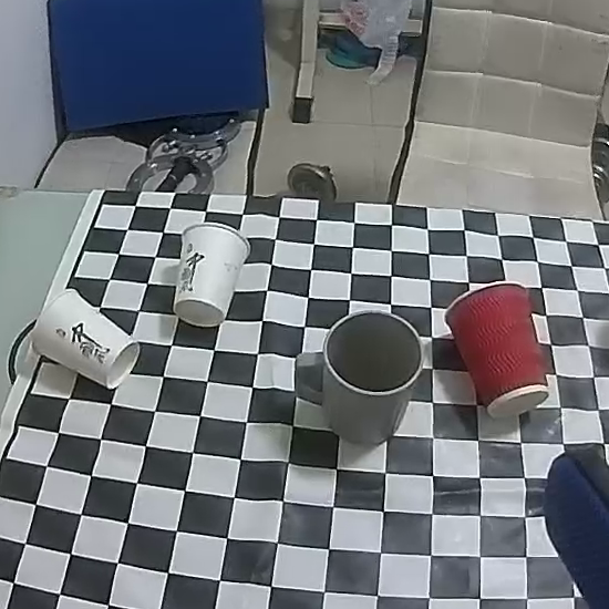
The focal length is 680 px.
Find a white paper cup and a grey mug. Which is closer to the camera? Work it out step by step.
White paper cup: at (216, 249), depth ≈ 70.1 cm
Grey mug: at (352, 400), depth ≈ 55.1 cm
Depths: 55.1 < 70.1
Closer to the camera: grey mug
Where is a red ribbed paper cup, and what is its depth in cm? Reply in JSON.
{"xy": [487, 320], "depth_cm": 61.3}
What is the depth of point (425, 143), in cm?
138.5
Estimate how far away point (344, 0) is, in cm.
232.3
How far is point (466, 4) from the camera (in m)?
1.253
